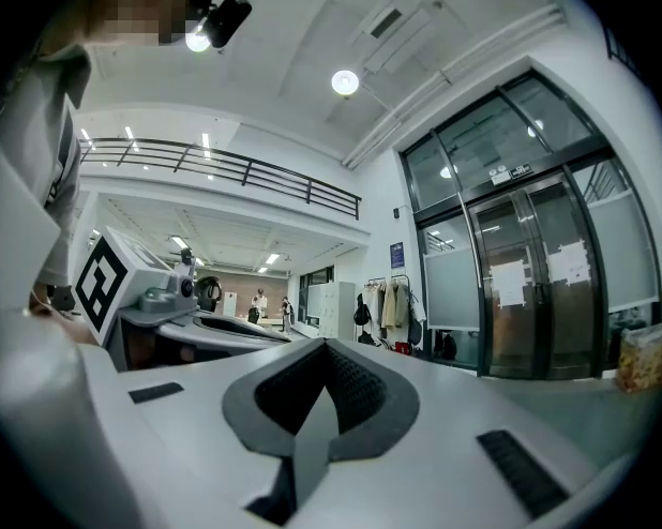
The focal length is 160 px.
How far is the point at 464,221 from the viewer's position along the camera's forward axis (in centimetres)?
219.9

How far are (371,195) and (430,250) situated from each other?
1.899 meters

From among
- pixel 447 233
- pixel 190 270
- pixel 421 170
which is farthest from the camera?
pixel 421 170

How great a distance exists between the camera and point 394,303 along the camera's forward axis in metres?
2.303

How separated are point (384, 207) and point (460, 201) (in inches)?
59.78

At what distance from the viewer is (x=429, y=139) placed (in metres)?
2.775

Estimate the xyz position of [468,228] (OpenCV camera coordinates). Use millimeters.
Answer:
(2123, -542, 2045)

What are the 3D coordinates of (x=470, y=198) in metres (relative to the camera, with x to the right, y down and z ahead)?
(2.210, -1.023, 1.997)

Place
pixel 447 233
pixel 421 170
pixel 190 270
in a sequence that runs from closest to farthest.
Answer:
pixel 190 270, pixel 447 233, pixel 421 170

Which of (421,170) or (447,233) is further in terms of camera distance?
(421,170)

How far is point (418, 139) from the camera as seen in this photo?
9.630ft

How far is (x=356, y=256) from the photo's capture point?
393.5cm

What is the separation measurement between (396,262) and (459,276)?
3.583ft

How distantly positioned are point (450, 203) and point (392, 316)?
6.894ft

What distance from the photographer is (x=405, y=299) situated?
7.629ft

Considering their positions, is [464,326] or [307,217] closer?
[464,326]

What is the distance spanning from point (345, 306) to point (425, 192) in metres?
3.014

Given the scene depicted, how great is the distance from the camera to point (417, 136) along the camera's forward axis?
286.0cm

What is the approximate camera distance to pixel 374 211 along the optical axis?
11.639 ft

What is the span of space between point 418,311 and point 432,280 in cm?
82.3

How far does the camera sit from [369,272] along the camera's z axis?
11.462 feet

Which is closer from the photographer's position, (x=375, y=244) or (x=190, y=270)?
(x=190, y=270)

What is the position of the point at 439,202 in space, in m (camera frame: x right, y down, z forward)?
(1.940, -1.085, 2.480)
